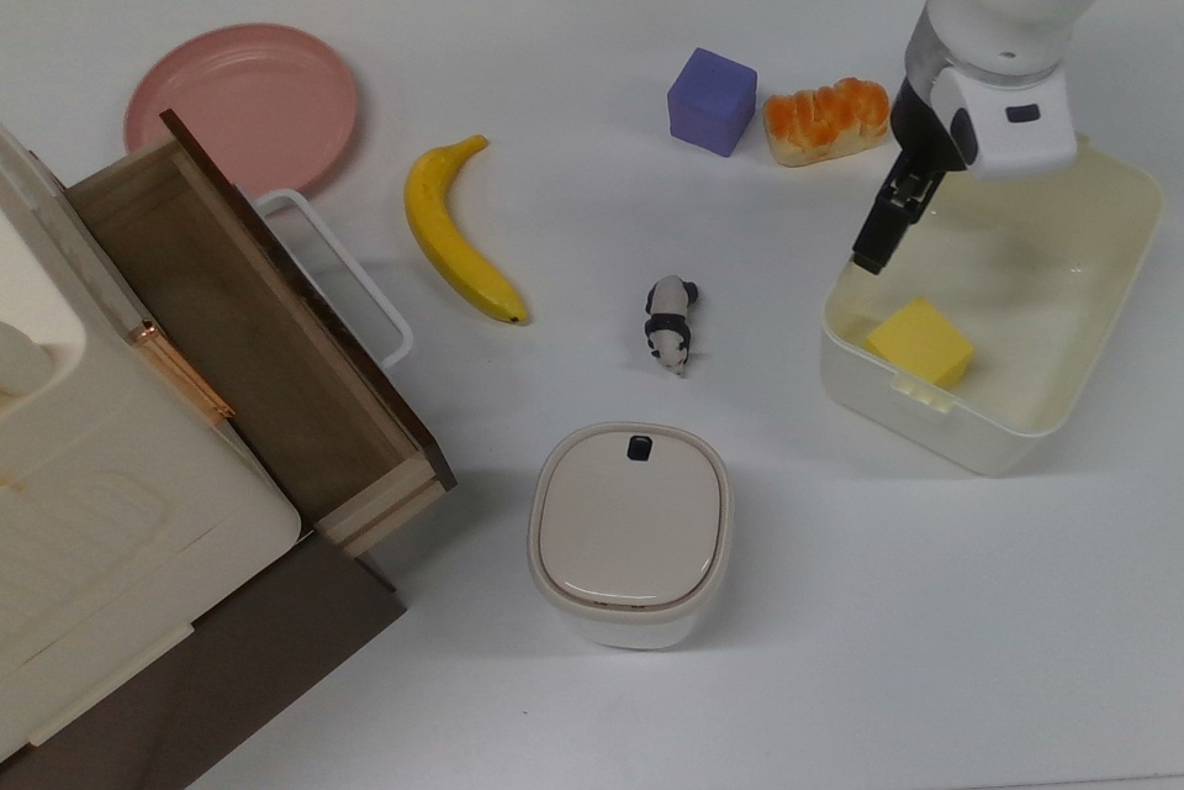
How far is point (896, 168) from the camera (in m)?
0.76
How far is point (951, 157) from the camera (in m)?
0.71
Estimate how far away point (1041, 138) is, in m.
0.64
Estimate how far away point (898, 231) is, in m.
0.74
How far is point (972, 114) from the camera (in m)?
0.64
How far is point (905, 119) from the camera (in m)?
0.71
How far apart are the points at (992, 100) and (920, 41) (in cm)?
5.9
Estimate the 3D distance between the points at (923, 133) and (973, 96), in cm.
7.0
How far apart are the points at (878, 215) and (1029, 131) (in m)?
0.13
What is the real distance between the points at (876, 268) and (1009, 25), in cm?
24.7
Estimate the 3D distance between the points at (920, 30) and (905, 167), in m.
0.10
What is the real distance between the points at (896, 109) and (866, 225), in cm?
7.9
